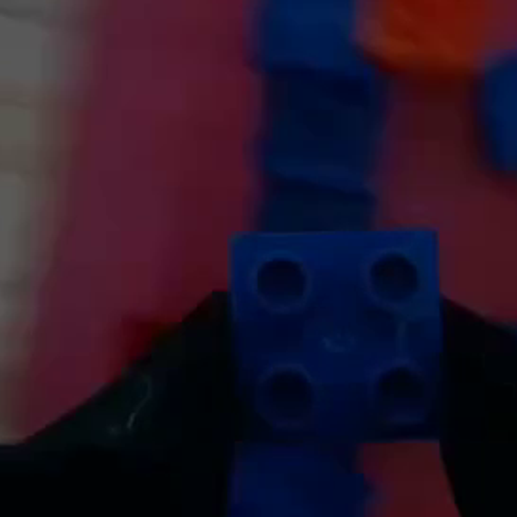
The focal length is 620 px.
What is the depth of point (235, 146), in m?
0.20
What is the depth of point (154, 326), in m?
0.20
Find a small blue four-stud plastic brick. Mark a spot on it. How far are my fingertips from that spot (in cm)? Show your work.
Where the fingertips would meet: pixel (337, 315), depth ≈ 10.9 cm
Small blue four-stud plastic brick: pixel (334, 334), depth ≈ 8.5 cm
Ahead = object depth - fingertip depth = 8.5 - 10.9 = -2.4 cm
Right of the fingertips ≈ -0.3 cm
Down from the fingertips ≈ -0.1 cm
Distance = √(ahead² + right² + down²) = √((-2.4)² + (-0.3)² + (-0.1)²) = 2.4 cm
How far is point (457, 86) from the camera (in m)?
0.19
